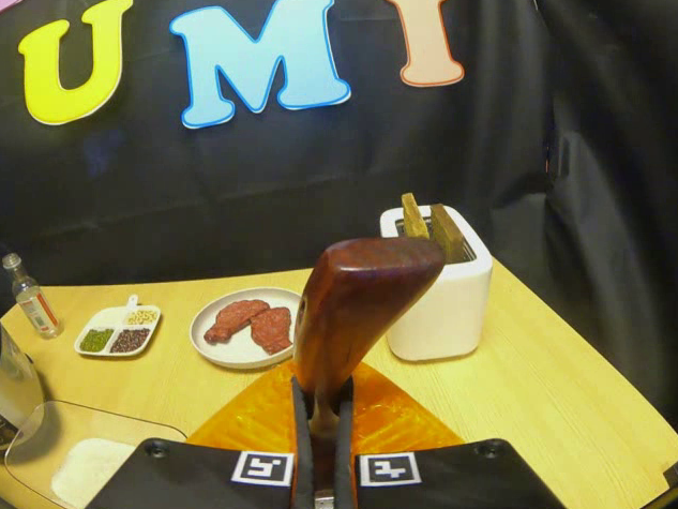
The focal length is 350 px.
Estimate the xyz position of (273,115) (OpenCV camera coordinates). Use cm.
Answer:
(-13.8, -33.2, 66.4)

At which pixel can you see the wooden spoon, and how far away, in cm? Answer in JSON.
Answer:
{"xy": [356, 314], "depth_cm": 8.4}

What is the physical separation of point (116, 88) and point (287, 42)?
40.1 cm

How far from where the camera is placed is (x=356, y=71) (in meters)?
0.66

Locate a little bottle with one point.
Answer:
[32, 309]

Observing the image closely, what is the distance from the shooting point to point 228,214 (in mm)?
742

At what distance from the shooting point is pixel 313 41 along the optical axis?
23.74 inches

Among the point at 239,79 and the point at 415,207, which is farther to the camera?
the point at 239,79

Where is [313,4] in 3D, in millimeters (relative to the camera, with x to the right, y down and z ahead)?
(-50, -612, 561)

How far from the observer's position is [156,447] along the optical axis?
0.07 m

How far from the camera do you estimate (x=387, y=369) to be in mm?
442

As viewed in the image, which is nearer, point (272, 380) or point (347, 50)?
point (272, 380)

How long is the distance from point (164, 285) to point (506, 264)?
872 millimetres

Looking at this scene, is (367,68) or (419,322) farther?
(367,68)

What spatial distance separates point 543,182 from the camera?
31.65 inches

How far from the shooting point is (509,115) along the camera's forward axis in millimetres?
745

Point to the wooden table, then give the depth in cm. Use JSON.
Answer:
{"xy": [548, 421], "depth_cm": 30.1}

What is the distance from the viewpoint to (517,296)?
53.8 centimetres

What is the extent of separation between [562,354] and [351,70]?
73.2 centimetres

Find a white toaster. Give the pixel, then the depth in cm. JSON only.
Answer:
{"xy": [447, 293], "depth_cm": 38.0}

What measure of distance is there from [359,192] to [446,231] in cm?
39.0
